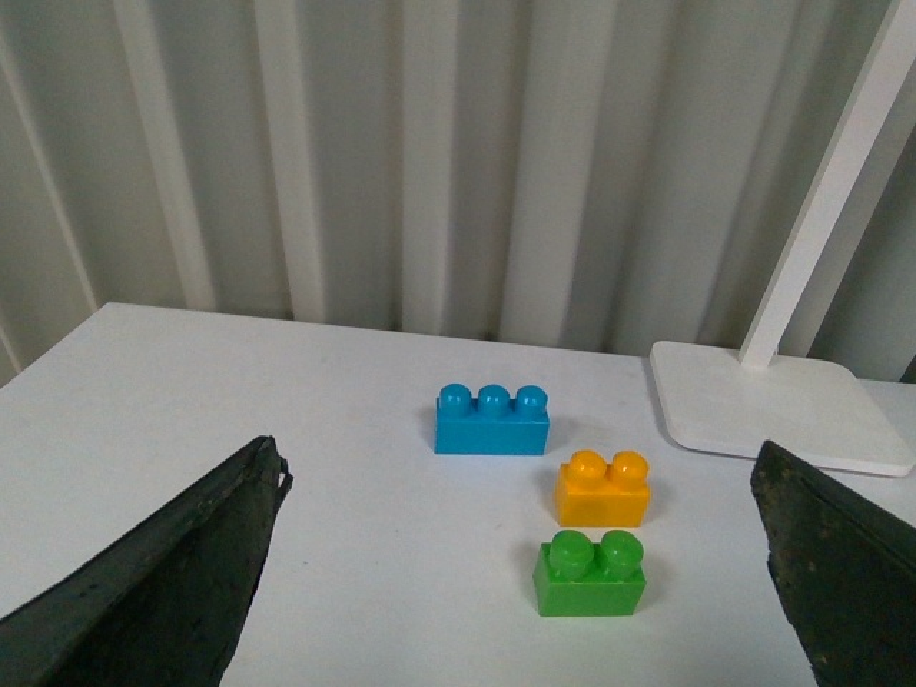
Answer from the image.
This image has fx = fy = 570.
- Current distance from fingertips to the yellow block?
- About 34.5 centimetres.
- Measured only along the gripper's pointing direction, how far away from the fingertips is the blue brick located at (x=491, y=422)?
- About 30.9 centimetres.
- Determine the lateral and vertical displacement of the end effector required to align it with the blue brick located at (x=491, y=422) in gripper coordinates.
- 1.9 centimetres to the right and 22.6 centimetres down.
